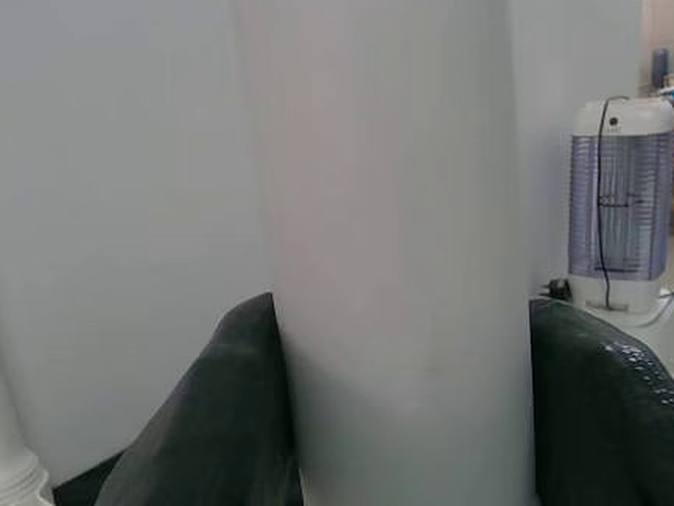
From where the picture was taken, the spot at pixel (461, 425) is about 0.07 m away.
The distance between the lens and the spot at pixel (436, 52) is 0.07 m.
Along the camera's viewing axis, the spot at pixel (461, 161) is 0.07 m out.
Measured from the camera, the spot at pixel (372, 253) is 0.07 m away.
